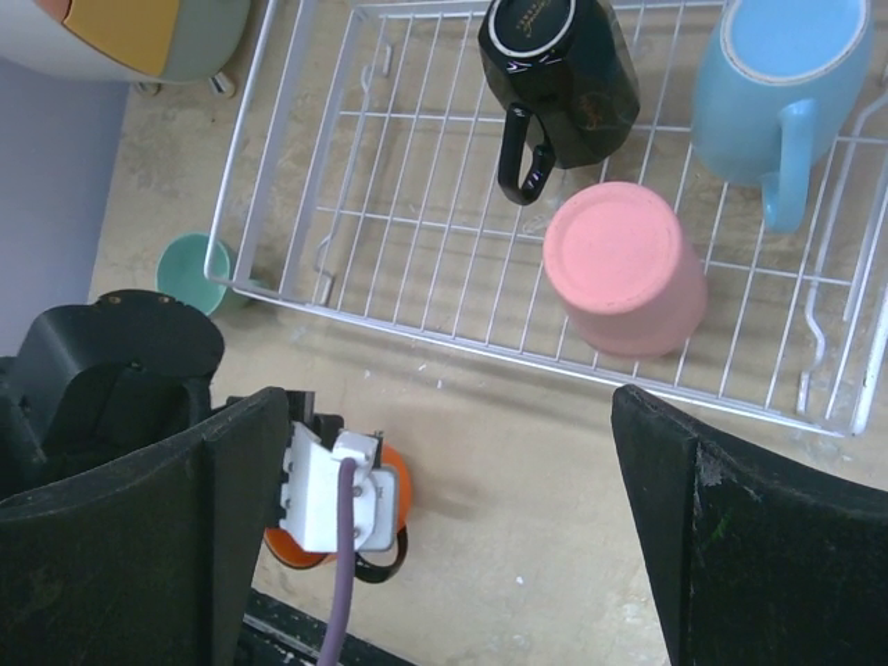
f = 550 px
(1) Turned upside down by a half turn, would the image show the light blue mug at (x=781, y=77) in its right half?
(A) yes
(B) no
Solution: (B)
(2) Moving the black mug at (x=559, y=72) only sideways to close the gap with the light blue mug at (x=781, y=77), does it go right or left?
(A) right
(B) left
Solution: (A)
(3) Say the pink tumbler at (x=620, y=264) is blown leftward. Does it drift toward the edge or the middle of the image?
(A) the middle
(B) the edge
Solution: (A)
